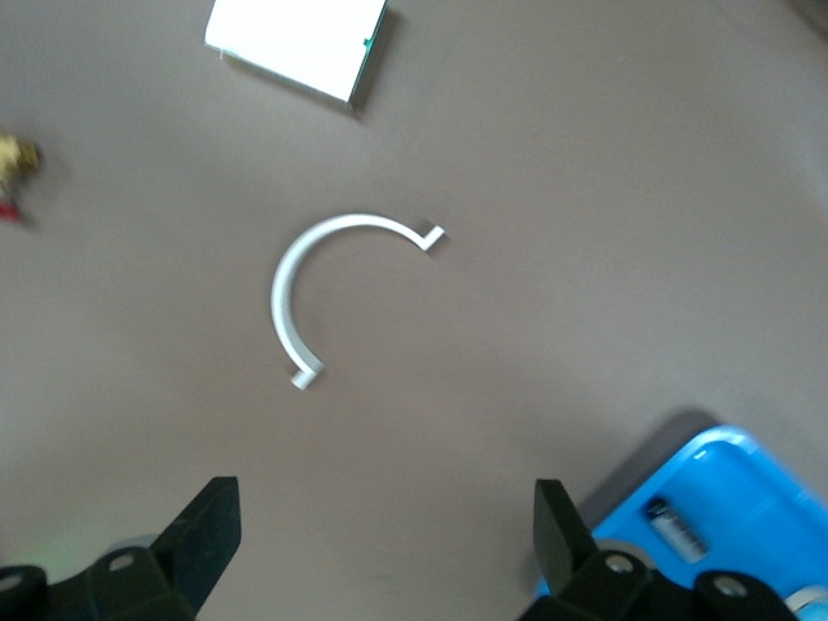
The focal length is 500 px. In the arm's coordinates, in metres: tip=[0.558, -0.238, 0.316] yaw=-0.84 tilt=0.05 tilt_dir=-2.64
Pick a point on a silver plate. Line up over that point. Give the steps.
Silver plate: at (299, 48)
Spot straight below the gripper: (411, 333)
Error right in the picture ≈ -0.089 m
Error up in the picture ≈ 0.247 m
Picture right, in the arm's axes = (cos(yaw), sin(yaw)) = (cos(-0.84), sin(-0.84)) = (0.667, -0.745)
Picture up, in the arm's axes = (-sin(yaw), cos(yaw)) = (0.745, 0.667)
Move = error right × picture right + error up × picture up = -0.089 × (0.667, -0.745) + 0.247 × (0.745, 0.667) = (0.125, 0.231) m
Target = tip + move = (0.558, -0.238) + (0.125, 0.231) = (0.683, -0.007) m
Distance to move = √(0.125² + 0.231²) = 0.263 m
Lined up before the move (within 0.02 m)? 0.263 ≥ 0.02, so no
